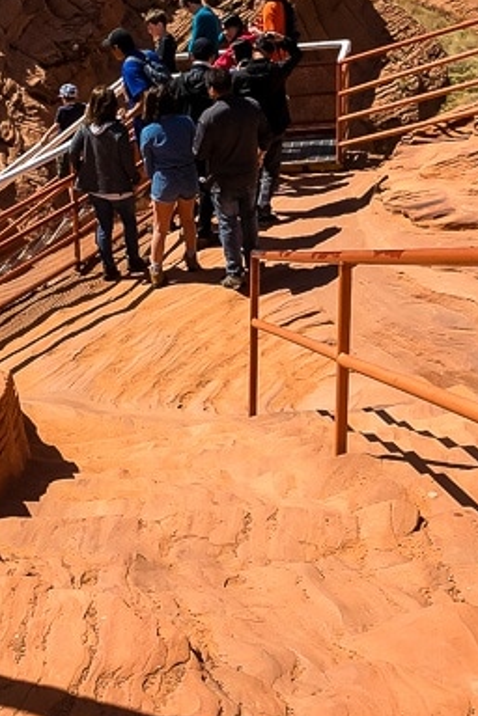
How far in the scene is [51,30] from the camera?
13853 millimetres

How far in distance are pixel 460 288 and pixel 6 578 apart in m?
5.22

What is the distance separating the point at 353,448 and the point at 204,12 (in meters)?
5.79

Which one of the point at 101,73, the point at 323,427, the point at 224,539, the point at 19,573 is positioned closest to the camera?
the point at 19,573

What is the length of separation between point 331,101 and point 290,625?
12.7 meters

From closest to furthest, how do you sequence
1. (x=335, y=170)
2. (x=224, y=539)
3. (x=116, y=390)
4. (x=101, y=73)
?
(x=224, y=539), (x=116, y=390), (x=335, y=170), (x=101, y=73)

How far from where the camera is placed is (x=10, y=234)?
9.16 m

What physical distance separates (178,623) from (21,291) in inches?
263

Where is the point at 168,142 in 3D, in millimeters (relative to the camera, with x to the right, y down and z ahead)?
(-536, -1658, 7658)

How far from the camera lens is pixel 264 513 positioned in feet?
13.0

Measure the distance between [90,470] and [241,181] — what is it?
126 inches

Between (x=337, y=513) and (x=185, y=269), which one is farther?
(x=185, y=269)

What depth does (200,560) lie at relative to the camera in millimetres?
3537

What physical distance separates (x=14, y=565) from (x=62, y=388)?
3744 mm

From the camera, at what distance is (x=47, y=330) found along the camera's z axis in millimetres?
8103

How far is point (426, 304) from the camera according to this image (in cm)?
718

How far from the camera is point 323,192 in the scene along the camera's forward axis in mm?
10439

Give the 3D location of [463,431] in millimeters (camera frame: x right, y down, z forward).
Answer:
(1045, 334, 4778)

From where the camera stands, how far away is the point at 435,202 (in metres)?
9.36

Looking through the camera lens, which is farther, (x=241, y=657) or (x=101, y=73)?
(x=101, y=73)

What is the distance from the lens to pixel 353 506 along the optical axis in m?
3.99

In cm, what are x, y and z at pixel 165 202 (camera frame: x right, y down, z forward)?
(-58, -123, 788)

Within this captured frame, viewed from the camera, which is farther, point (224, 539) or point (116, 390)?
point (116, 390)
